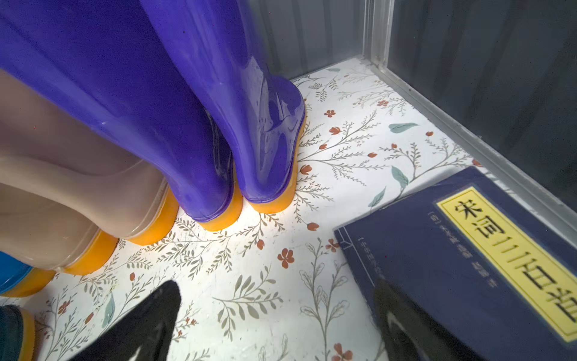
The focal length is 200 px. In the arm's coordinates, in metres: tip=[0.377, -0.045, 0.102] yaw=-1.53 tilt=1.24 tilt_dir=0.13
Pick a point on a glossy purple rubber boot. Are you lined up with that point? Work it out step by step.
Glossy purple rubber boot: at (253, 102)
Where the gripper would land if lowered straight down: (308, 329)
Gap right in the picture ≈ -0.009 m
Gap up in the picture ≈ 0.097 m
Picture right, in the arm's axes = (cos(yaw), sin(yaw)) = (cos(-1.53), sin(-1.53)) = (0.041, -0.999)
Picture up, in the arm's axes = (-sin(yaw), cos(yaw)) = (0.999, 0.041)
Move = gap right · picture right + gap up · picture up = -0.009 · (0.041, -0.999) + 0.097 · (0.999, 0.041) = (0.097, 0.013) m
Goal = tip + move = (0.377, -0.045) + (0.097, 0.013) = (0.474, -0.032) m
Distance to move = √(0.097² + 0.013²) = 0.098 m
Lined up (within 0.02 m)? 0.098 ≥ 0.02, so no
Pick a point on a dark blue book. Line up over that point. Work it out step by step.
Dark blue book: at (463, 271)
Where the gripper would land if lowered straight down: (308, 329)
Gap right in the picture ≈ 0.114 m
Gap up in the picture ≈ 0.024 m
Picture right, in the arm's axes = (cos(yaw), sin(yaw)) = (cos(-1.53), sin(-1.53)) = (0.041, -0.999)
Picture up, in the arm's axes = (-sin(yaw), cos(yaw)) = (0.999, 0.041)
Move = gap right · picture right + gap up · picture up = 0.114 · (0.041, -0.999) + 0.024 · (0.999, 0.041) = (0.029, -0.113) m
Goal = tip + move = (0.377, -0.045) + (0.029, -0.113) = (0.406, -0.158) m
Distance to move = √(0.029² + (-0.113)²) = 0.117 m
Lined up already (within 0.02 m)? 0.117 ≥ 0.02, so no
